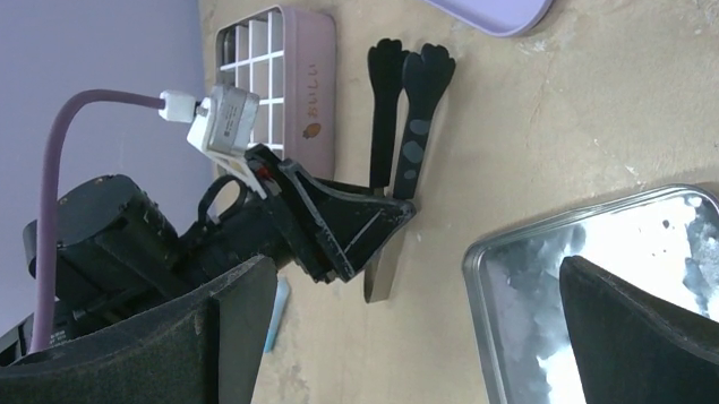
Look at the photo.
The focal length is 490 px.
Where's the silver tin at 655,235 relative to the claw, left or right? right
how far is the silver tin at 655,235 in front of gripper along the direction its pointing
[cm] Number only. 7.8
